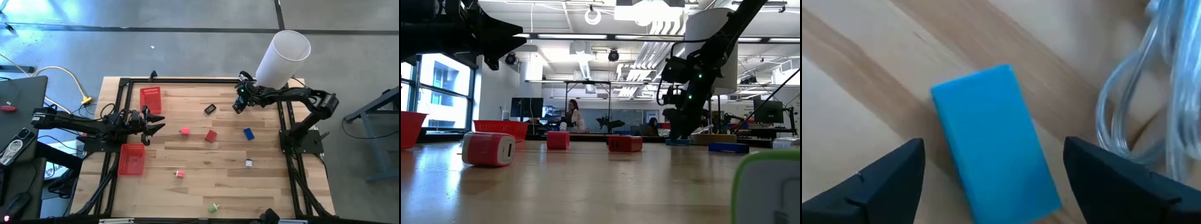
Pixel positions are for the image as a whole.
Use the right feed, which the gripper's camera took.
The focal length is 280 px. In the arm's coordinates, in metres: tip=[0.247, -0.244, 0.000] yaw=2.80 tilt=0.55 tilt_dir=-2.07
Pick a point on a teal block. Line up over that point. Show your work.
Teal block: pixel (993, 152)
Where the gripper would land: (1000, 147)
Error right in the picture: about -0.005 m
Error up in the picture: about -0.002 m
Picture right, in the arm's axes = (cos(yaw), sin(yaw)) = (cos(2.80), sin(2.80)) = (-0.942, 0.335)
Picture up, in the arm's axes = (-sin(yaw), cos(yaw)) = (-0.335, -0.942)
Move = error right * picture right + error up * picture up = -0.005 * (-0.942, 0.335) + (-0.002) * (-0.335, -0.942) = (0.005, 0.000) m
New position = tip + move = (0.247, -0.244) + (0.005, 0.000) = (0.252, -0.244) m
Distance to move = sqrt(0.005^2 + 0.000^2) = 0.005 m
Lined up to begin with (within 0.02 m)? 0.005 < 0.02, so yes
